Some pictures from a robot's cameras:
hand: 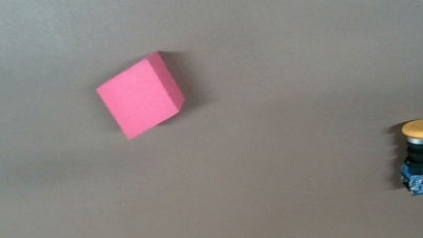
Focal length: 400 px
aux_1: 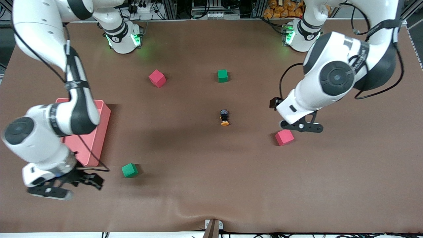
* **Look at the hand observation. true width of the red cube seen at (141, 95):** 73 mm
